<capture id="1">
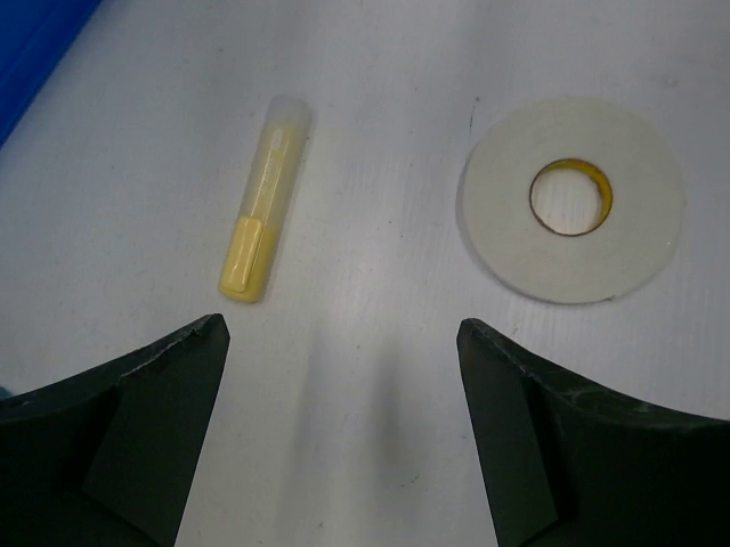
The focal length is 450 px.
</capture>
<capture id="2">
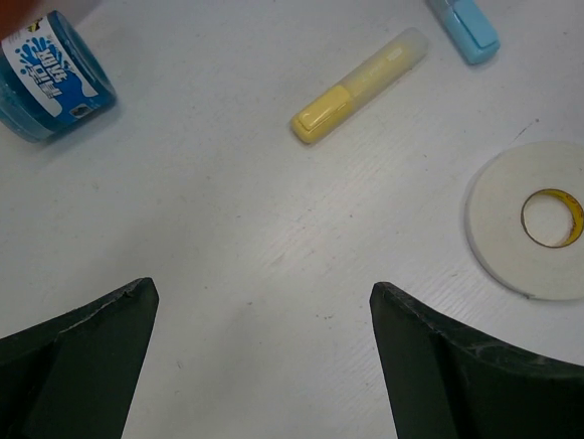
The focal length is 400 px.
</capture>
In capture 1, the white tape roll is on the right.
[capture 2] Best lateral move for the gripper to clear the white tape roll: left.
